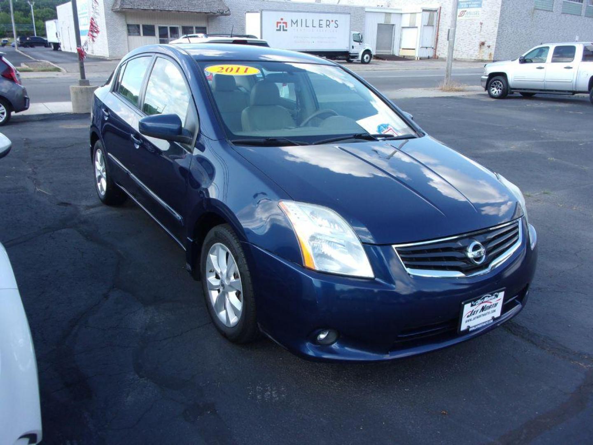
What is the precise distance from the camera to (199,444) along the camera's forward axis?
2.47 m

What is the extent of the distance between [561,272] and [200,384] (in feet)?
10.3

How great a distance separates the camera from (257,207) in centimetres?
285

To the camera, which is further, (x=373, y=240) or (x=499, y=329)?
(x=499, y=329)

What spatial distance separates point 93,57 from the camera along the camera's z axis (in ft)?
134

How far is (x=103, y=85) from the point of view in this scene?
5832 millimetres

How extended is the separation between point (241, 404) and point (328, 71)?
2.84 m

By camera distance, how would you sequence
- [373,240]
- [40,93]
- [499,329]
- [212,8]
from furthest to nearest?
[212,8], [40,93], [499,329], [373,240]

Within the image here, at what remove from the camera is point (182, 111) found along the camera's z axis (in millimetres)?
3773

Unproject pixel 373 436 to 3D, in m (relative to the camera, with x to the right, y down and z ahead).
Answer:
(0.37, 1.04, 2.56)

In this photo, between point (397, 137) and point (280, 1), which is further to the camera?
point (280, 1)

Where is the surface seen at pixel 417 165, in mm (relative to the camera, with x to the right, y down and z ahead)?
(771, -363, 3363)

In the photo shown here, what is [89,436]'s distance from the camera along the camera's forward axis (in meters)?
2.51

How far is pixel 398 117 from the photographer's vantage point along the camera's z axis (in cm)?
434

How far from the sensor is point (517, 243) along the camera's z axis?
3.05m

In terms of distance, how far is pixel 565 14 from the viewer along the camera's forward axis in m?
47.0

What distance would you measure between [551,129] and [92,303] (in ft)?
36.0

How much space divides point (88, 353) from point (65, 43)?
59659 millimetres

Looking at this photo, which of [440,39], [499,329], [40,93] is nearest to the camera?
[499,329]

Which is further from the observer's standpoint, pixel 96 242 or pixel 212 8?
pixel 212 8

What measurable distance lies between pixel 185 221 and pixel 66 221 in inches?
93.1

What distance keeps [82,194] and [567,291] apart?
16.8ft

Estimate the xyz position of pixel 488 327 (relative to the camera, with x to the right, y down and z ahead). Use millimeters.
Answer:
(1062, 583, 2930)
